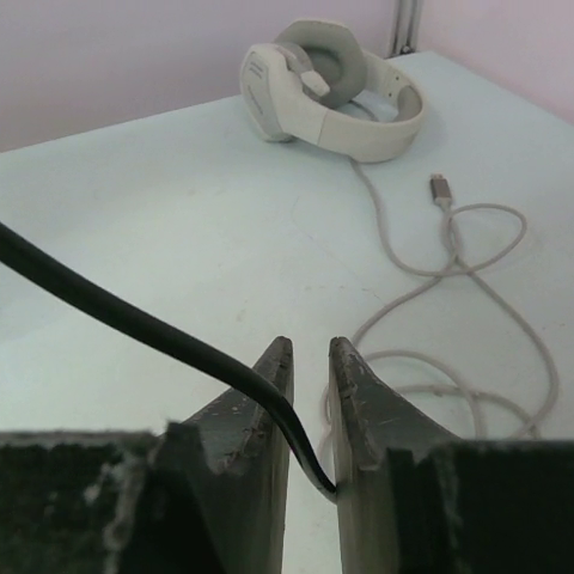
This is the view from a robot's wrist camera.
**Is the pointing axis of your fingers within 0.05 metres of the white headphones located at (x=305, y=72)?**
no

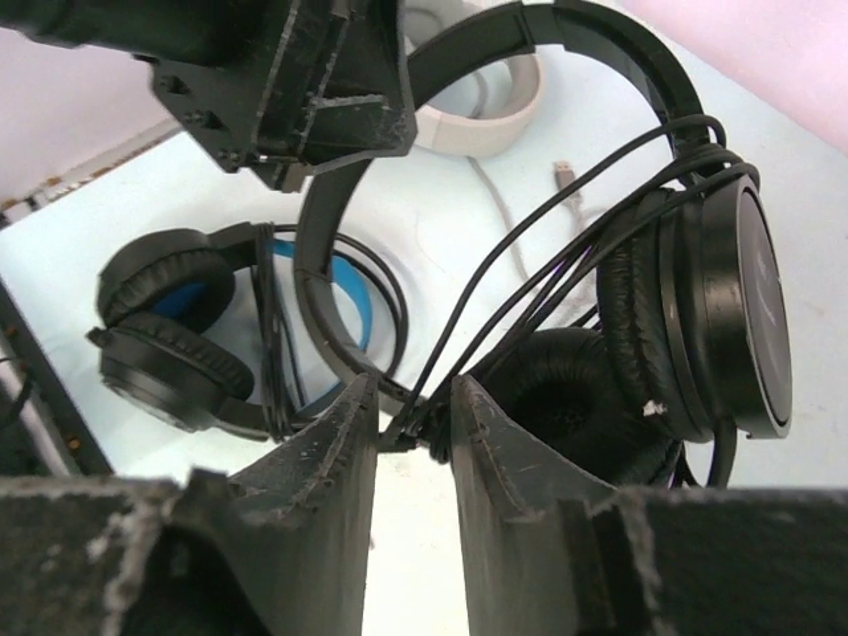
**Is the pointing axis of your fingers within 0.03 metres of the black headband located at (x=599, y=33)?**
no

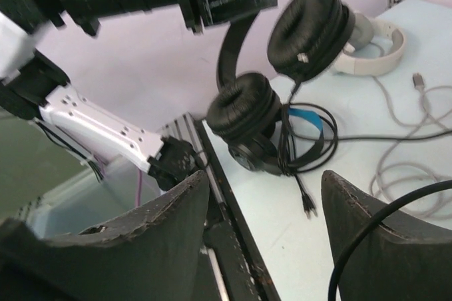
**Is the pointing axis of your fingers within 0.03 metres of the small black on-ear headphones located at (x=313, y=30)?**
no

